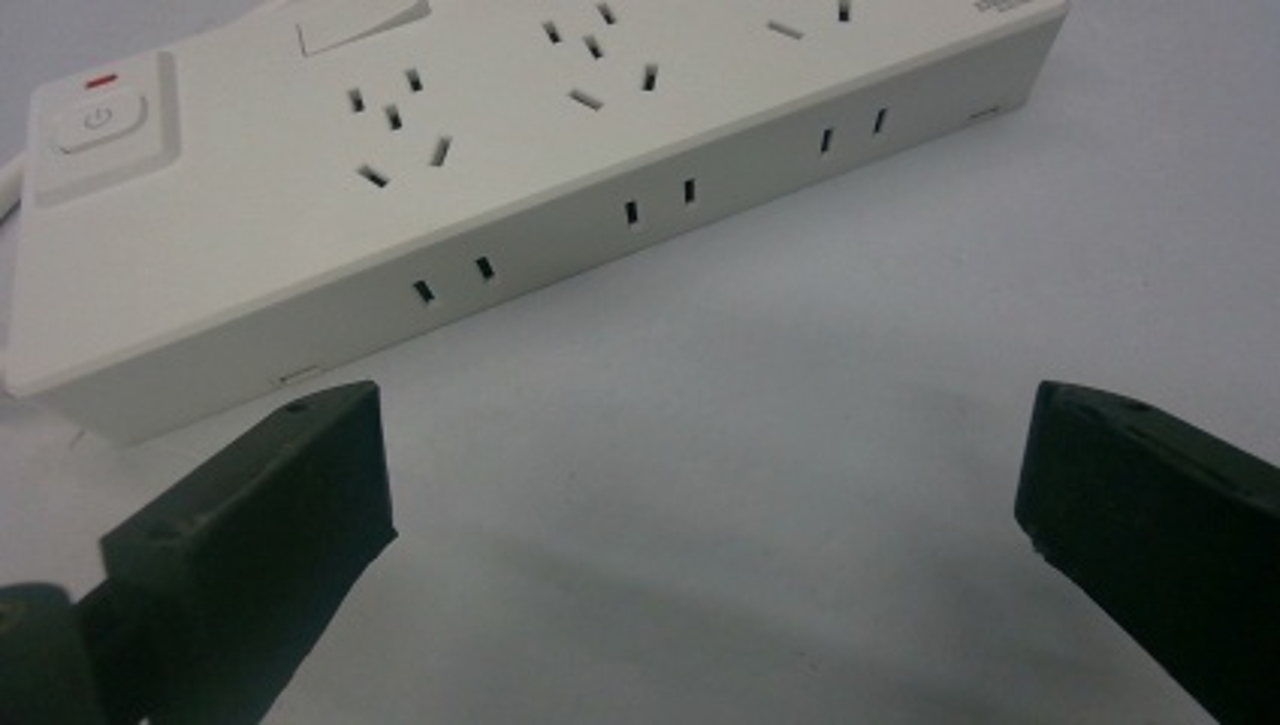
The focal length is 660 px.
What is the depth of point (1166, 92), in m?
0.150
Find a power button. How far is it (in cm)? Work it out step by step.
Location: (110, 116)
Edge pixels: (56, 135), (143, 103)
Apparent size = sqrt((143 - 56)^2 + (135 - 103)^2) = 93 px
Real size: about 1.9 cm
Distance = focal length * real size / apparent size = 660 * 1.9 / 93 = 13.5 cm
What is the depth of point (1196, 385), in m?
0.116
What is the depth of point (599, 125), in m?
0.128
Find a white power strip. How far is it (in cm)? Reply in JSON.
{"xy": [321, 176], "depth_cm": 12.8}
